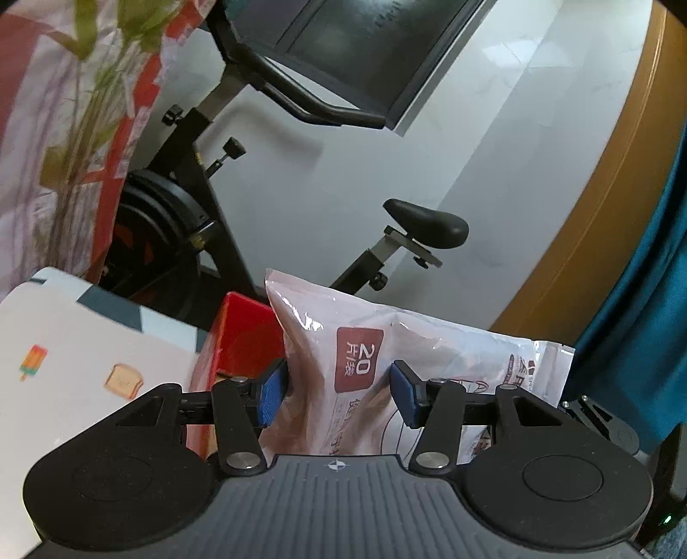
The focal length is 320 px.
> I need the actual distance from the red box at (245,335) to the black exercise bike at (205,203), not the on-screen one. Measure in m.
About 0.486 m.
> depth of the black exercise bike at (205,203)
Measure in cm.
About 71.7 cm from the camera.
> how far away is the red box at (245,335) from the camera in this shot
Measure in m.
It's roughly 0.369 m from the lens.
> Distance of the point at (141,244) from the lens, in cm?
Approximately 69.6 cm.
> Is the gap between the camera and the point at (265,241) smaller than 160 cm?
yes
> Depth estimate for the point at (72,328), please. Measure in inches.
It's about 11.6 in away.
